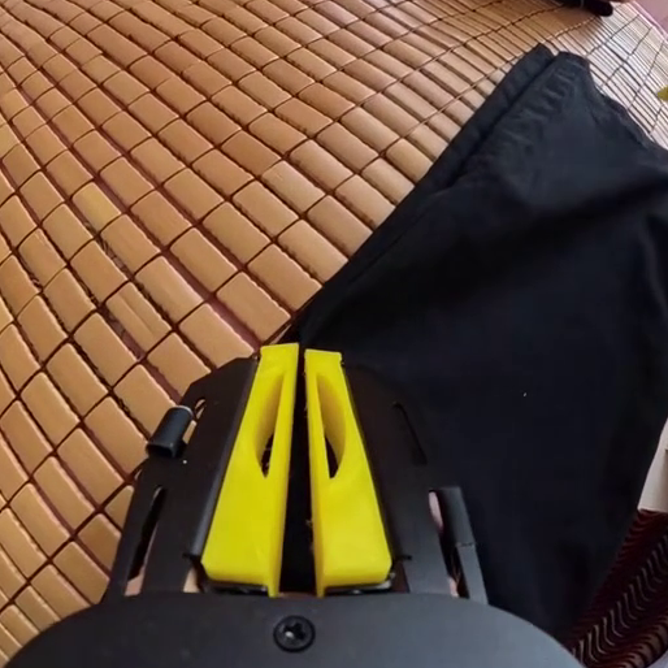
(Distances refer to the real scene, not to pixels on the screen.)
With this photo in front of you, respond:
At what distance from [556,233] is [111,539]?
34.7 cm

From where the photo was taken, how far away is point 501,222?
0.730 feet

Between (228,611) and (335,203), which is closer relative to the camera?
(228,611)

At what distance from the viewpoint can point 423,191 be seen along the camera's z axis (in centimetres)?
23.1

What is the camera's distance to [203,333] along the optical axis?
0.194 metres

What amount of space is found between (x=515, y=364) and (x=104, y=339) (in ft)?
0.788

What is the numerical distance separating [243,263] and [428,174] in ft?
0.458

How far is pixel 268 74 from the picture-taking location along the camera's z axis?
0.805 feet

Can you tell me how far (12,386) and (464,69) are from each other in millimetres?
428

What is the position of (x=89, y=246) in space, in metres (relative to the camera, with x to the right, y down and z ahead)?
(-0.151, -0.056, 0.193)

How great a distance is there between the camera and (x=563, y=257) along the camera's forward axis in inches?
9.08

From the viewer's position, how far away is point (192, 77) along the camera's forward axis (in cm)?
23.3

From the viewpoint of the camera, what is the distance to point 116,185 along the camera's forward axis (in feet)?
0.673

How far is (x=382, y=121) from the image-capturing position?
247mm

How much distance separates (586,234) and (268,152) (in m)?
0.242

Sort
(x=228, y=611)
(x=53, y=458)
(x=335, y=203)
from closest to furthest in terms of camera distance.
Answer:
1. (x=228, y=611)
2. (x=53, y=458)
3. (x=335, y=203)

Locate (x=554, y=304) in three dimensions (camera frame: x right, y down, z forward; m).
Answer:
(0.146, -0.020, 0.219)

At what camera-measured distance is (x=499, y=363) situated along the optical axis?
0.204 meters

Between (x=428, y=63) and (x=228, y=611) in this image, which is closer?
(x=228, y=611)

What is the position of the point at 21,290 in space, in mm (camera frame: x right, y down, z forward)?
(-198, -30, 179)

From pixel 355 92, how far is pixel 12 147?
0.275m

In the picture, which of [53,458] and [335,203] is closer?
[53,458]

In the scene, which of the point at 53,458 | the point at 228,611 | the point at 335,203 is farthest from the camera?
the point at 335,203
